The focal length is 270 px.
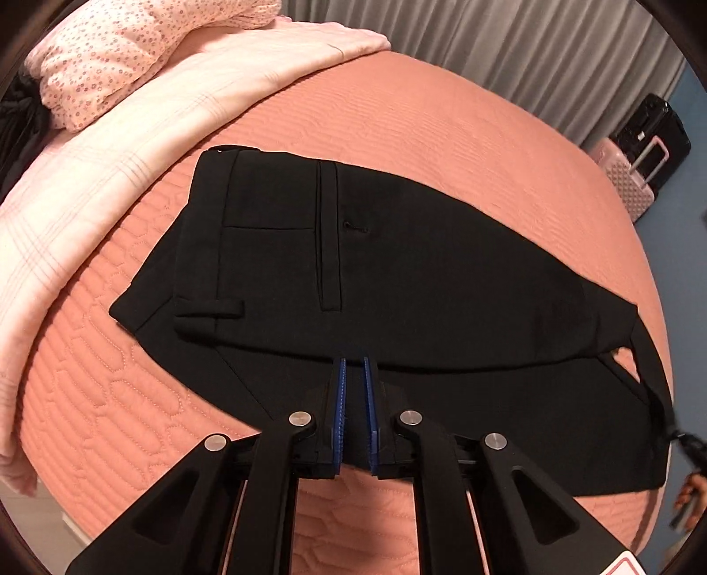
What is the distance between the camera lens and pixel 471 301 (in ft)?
0.734

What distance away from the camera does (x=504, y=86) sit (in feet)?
2.160

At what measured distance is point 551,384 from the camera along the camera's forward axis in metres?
0.209

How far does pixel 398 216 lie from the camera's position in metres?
0.243

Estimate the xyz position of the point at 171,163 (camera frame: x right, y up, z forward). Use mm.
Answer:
(-211, 152, 235)

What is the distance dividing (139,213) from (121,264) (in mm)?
62

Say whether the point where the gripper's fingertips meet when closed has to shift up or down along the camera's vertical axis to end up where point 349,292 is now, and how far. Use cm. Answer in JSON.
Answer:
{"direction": "up", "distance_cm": 3.6}

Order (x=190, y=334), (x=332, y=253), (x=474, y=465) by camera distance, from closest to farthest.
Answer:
(x=474, y=465), (x=190, y=334), (x=332, y=253)

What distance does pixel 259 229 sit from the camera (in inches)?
8.17

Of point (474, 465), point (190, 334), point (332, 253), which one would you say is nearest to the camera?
point (474, 465)

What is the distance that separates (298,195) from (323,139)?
0.102 meters

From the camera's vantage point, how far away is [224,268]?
0.619 ft

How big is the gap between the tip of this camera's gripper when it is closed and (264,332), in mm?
77

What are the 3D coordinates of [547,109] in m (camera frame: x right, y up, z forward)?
(0.732, 0.692, 0.618)

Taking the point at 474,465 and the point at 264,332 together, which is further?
the point at 264,332

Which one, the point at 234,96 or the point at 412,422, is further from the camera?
the point at 234,96

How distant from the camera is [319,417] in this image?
0.081m

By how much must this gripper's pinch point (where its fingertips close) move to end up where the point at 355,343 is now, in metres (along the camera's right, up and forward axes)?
(0.003, 0.000, 0.059)

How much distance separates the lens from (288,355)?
0.177m

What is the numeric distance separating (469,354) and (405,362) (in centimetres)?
5.9

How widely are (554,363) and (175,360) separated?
34.9 centimetres

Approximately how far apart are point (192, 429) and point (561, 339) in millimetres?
355

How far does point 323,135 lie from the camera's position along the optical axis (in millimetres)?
276

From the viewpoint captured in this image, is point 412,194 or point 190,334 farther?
point 412,194

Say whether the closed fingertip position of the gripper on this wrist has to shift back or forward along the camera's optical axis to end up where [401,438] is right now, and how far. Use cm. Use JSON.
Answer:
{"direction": "back", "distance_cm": 5.7}

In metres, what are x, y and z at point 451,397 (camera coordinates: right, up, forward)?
(0.078, -0.082, 0.190)

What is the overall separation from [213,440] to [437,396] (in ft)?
0.550
